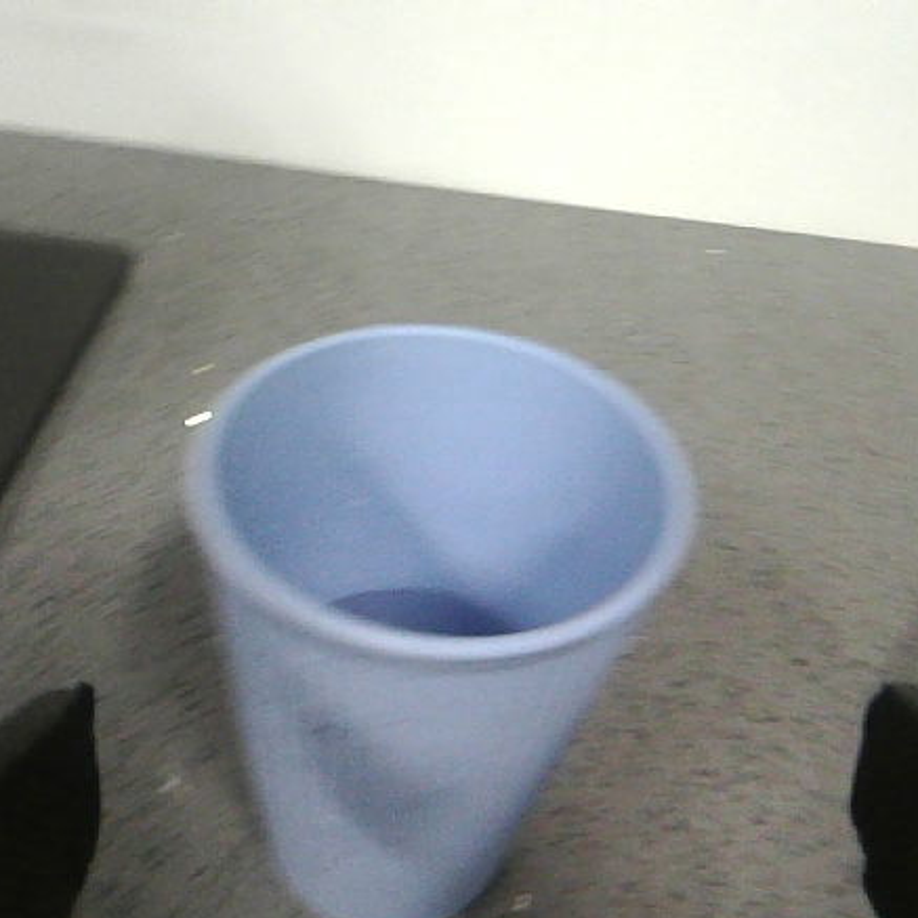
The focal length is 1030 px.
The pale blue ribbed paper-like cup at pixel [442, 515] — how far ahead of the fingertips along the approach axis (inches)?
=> Estimated 4.3 inches.
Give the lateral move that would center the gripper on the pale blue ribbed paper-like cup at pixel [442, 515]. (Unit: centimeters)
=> About 1.1 centimeters left.
